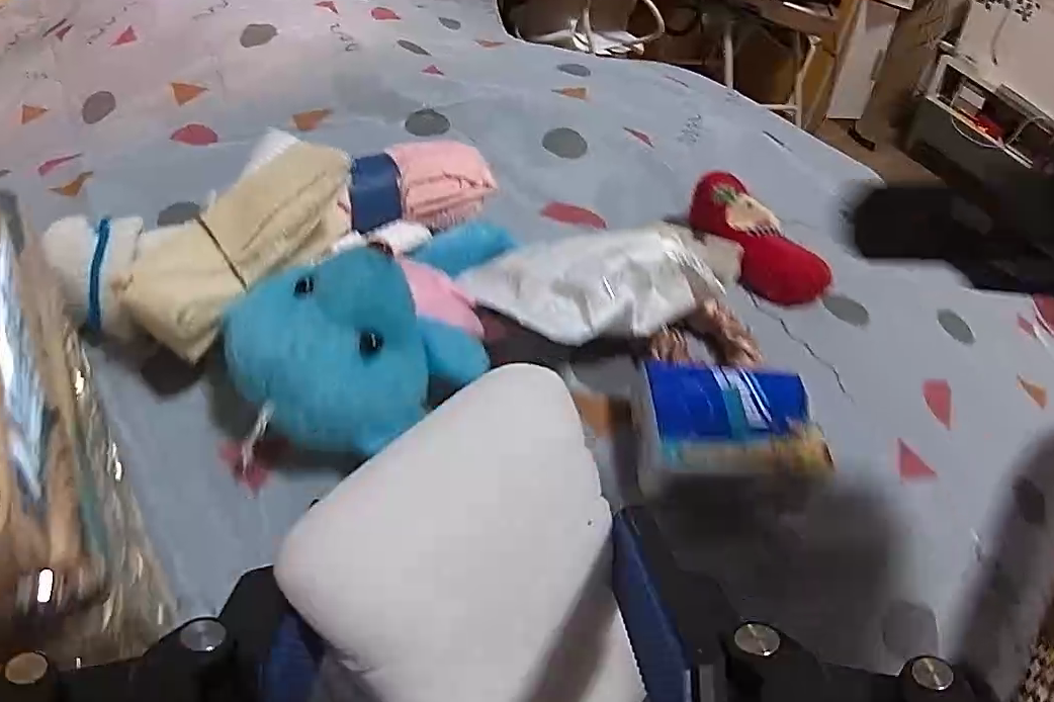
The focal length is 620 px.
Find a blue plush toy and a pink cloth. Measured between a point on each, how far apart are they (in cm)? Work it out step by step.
Blue plush toy: at (328, 345), depth ≈ 20.0 cm
Pink cloth: at (445, 176), depth ≈ 31.3 cm
Gap across the image ≈ 9.4 cm
Depth gap = 31.3 - 20.0 = 11.3 cm
Distance = √(gap across the image² + depth gap²) = √(9.4² + 11.3²) = 14.7 cm
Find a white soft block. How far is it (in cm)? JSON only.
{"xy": [451, 569], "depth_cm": 9.1}
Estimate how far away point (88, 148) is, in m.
0.373
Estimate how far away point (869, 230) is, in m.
0.128
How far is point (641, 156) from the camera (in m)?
0.413
